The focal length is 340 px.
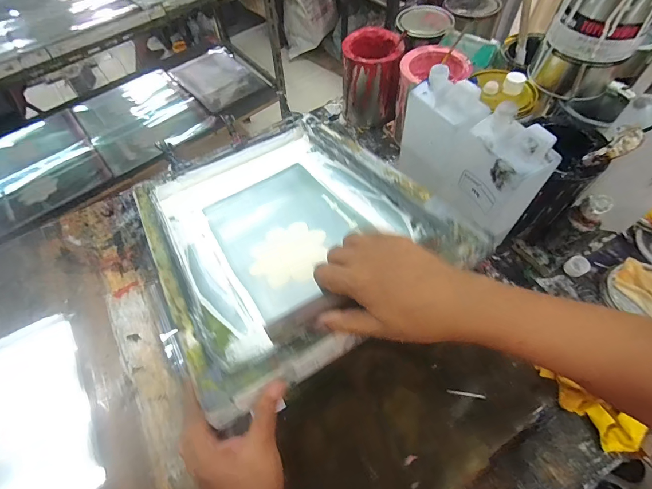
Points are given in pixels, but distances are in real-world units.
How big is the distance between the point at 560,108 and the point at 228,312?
0.529 metres

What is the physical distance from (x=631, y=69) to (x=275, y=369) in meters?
0.757

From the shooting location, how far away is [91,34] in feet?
2.943

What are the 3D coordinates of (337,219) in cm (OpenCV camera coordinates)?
(1.7, -3.7, 50.2)

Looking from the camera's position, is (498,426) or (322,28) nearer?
(498,426)

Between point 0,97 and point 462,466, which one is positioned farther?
point 0,97

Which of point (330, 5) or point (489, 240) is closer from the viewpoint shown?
point (489, 240)

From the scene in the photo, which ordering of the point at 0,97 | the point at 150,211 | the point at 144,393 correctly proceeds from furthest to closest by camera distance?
the point at 0,97, the point at 150,211, the point at 144,393

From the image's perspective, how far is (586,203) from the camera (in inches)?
17.20

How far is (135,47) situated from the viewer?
2.298m

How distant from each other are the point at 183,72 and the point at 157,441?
1.495 metres

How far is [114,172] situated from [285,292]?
100.5 centimetres

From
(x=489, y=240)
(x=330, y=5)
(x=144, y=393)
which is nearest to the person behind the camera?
(x=489, y=240)

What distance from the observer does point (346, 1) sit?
1.822m

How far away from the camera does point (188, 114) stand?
4.181ft

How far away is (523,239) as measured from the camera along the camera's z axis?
20.56 inches

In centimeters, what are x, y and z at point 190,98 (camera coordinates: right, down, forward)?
(-54.0, -58.1, 135.0)

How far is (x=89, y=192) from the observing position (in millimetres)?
1069

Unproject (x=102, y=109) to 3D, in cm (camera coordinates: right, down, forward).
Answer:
(-89.3, -53.9, 135.1)

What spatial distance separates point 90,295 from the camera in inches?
21.10

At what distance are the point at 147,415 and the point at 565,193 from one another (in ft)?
2.005

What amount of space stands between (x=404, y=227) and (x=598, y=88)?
1.093 feet

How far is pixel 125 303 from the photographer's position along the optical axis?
1.725ft
